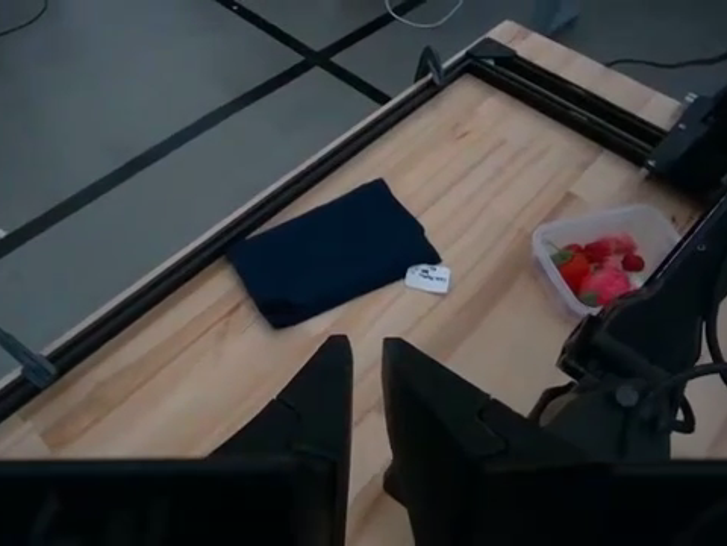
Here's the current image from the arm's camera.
Query: Does point [691, 61] or point [196, 93] sit farther from the camera? Reply in plain English.
Result: Point [691, 61], I'd say.
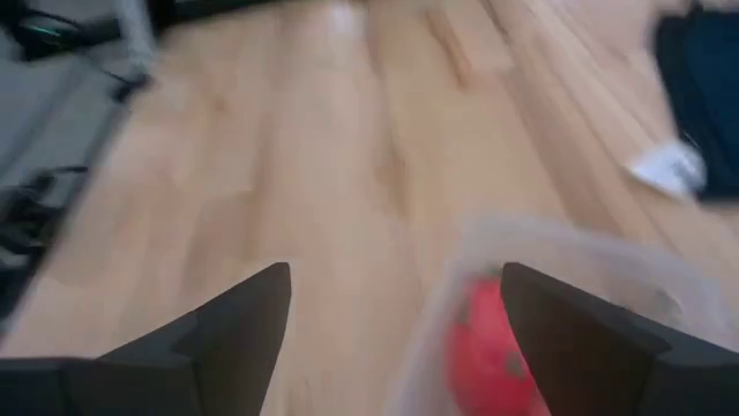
Query: Does point [363, 125] or the container wall at [554, 247] sit farther from the camera? Reply in plain English.
Result: Point [363, 125], I'd say.
